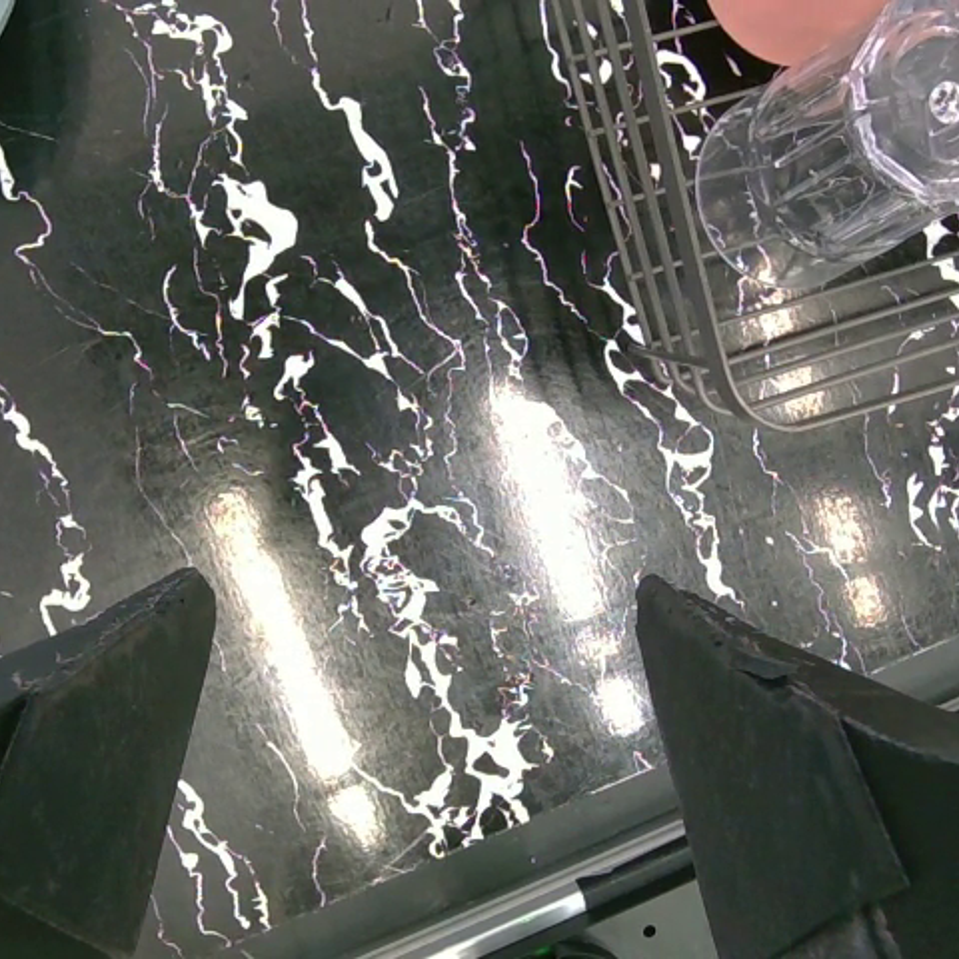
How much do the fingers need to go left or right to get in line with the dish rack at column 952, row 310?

right by 24.5 centimetres

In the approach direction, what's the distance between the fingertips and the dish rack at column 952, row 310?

22.1 centimetres

